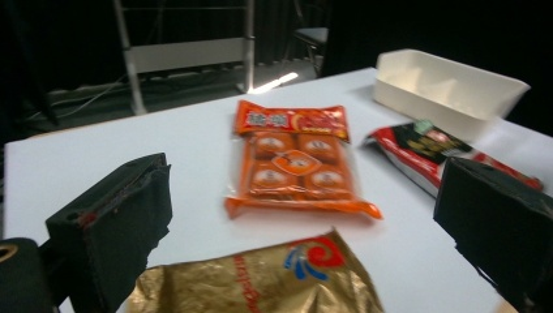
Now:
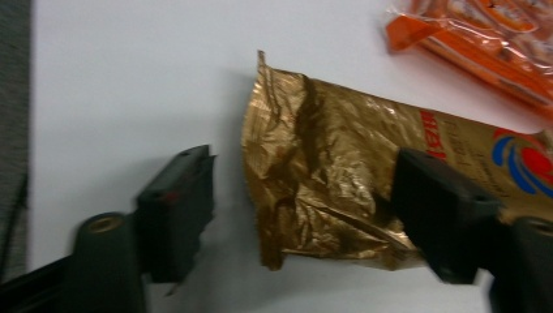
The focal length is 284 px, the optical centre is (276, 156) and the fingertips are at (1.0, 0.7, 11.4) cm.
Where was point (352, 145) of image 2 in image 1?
[185, 298]
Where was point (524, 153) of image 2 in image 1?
[309, 252]
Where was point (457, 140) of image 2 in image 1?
[258, 265]
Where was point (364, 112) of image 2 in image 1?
[195, 274]
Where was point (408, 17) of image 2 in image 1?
[231, 197]
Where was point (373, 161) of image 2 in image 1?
[196, 302]
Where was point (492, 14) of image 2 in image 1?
[288, 169]
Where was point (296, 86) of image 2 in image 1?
[158, 274]
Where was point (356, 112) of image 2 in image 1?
[190, 276]
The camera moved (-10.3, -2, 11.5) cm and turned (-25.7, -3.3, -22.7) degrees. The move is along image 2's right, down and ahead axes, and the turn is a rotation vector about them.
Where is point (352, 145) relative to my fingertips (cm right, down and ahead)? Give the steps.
Same point in image 1: (185, 298)
Lens distortion: small
Without the rotation = (185, 298) rotated by (25.7, 3.3, 22.7) degrees = (190, 125)
Parallax in x = 190 - 352 = -162 px
Pixels from centre = 190 - 276 = -86 px
Depth = (focal length · move right - pixels from centre · move ahead) / parallax = (284 · (-10.3) - (-86) · 11.5) / (-162) = (-2925.2 - (-989)) / (-162) = -1936.2 / (-162) = 12.0 cm
Right of the camera = (x - centre x) · depth / focal length = (352 - 276) · 12.0 / 284 = 3.2 cm
Down from the camera = (y - centre y) · depth / focal length = (145 - 156) · 12.0 / 284 = -0.5 cm
From the fingertips = (right, down, depth) - fingertips = (3.2, -0.5, 12.0) - (1.0, 0.7, 11.4) = (2.2, -1.2, 0.6) cm
Would closing now pinch that exact spot? maybe
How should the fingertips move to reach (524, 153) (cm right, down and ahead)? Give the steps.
Same point in image 1: (309, 252)
Lens distortion: small
Without the rotation = (309, 252) rotated by (25.7, 3.3, 22.7) degrees = (310, 133)
Parallax in x = 310 - 524 = -214 px
Pixels from centre = 310 - 276 = 34 px
Depth = (focal length · move right - pixels from centre · move ahead) / parallax = (284 · (-10.3) - 34 · 11.5) / (-214) = (-2925.2 - 391) / (-214) = -3316.2 / (-214) = 15.5 cm
Right of the camera ≈ 13.7 cm
Down from the camera ≈ -0.2 cm
From the fingertips = (right, down, depth) - fingertips = (13.7, -0.2, 15.5) - (1.0, 0.7, 11.4) = (12.7, -0.9, 4.1) cm
Would closing now pinch that exact spot? no
